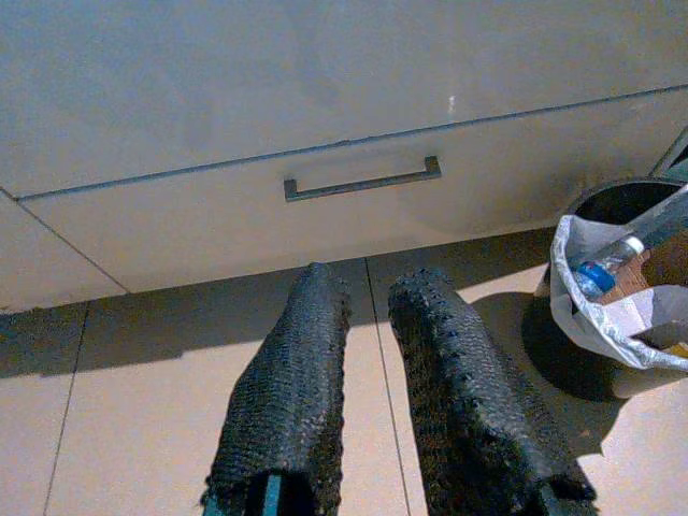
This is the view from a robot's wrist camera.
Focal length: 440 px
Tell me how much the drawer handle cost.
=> I can't tell the handle's price from a photo.
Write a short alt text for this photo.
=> Two dark textured gripper fingers point toward a pale drawer, with a lined bin to the right.
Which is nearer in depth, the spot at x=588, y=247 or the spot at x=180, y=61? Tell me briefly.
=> That would be the spot at x=180, y=61.
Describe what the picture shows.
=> A pair of dark, rough-textured gripper fingers reaches over a tiled floor toward a light-coloured drawer front with a bar handle, beside a bin holding a plastic bottle and other rubbish.
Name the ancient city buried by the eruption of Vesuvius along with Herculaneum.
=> Pompeii
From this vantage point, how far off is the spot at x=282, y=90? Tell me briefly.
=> 434 mm from the camera.
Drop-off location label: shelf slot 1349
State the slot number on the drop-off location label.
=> The label gives shelf slot 1349.
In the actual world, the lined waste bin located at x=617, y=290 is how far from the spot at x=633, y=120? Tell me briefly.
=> The distance is about 217 mm.
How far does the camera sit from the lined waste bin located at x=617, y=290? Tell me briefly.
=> The camera is 578 mm from the lined waste bin located at x=617, y=290.
